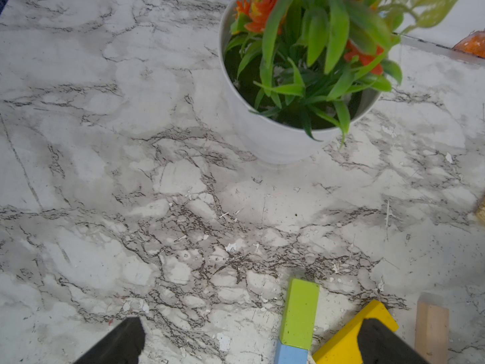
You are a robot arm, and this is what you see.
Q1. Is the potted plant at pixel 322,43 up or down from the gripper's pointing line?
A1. up

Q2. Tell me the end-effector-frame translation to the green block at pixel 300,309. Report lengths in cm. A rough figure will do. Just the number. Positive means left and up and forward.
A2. [-5, -11, 10]

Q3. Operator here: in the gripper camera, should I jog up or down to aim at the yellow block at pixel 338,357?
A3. down

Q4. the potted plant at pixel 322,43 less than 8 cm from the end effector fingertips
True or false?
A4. false

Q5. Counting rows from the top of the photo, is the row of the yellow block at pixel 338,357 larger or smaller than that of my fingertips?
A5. larger

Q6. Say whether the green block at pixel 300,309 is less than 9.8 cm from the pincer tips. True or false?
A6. false

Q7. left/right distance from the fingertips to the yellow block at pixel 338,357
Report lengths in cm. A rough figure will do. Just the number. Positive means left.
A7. -9

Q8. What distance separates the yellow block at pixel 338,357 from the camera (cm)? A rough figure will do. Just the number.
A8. 23

